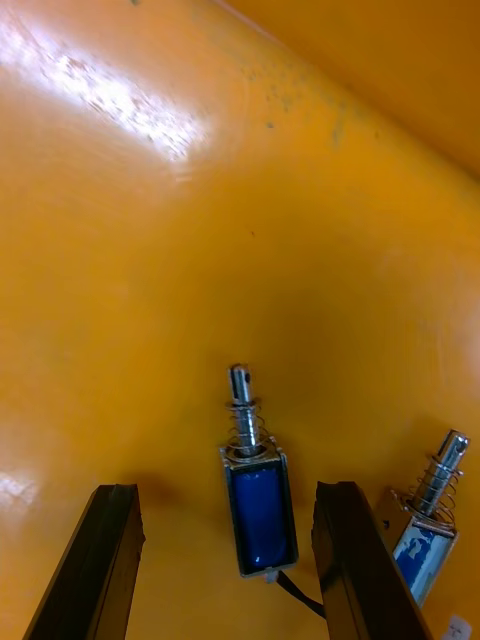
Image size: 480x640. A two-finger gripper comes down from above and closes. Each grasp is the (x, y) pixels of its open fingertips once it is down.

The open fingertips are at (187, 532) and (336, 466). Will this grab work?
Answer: Yes

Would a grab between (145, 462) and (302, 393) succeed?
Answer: No

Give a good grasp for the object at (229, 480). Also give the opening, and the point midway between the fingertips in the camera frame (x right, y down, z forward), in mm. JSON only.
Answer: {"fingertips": [[183, 485], [326, 462]], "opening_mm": 39, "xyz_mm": [7, 44, 106]}

